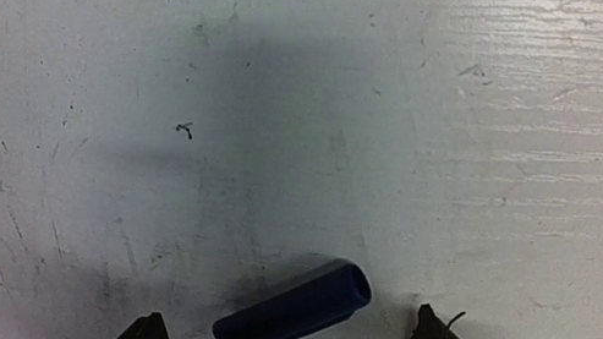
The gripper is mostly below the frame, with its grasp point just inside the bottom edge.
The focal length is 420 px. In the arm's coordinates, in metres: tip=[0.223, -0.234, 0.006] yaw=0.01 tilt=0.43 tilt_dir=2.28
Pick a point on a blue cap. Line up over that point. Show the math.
Blue cap: at (292, 307)
Spot straight below the gripper: (295, 332)
Error right in the picture ~ -0.001 m
Error up in the picture ~ 0.007 m
Picture right, in the arm's axes = (cos(yaw), sin(yaw)) = (cos(0.01), sin(0.01)) = (1.000, 0.010)
Picture up, in the arm's axes = (-sin(yaw), cos(yaw)) = (-0.010, 1.000)
Move = error right * picture right + error up * picture up = -0.001 * (1.000, 0.010) + 0.007 * (-0.010, 1.000) = (-0.001, 0.007) m
Goal = tip + move = (0.223, -0.234) + (-0.001, 0.007) = (0.222, -0.227) m
Length of the move = sqrt((-0.001)**2 + 0.007**2) = 0.007 m
Already lined up (within 0.02 m)? 0.007 < 0.02, so yes
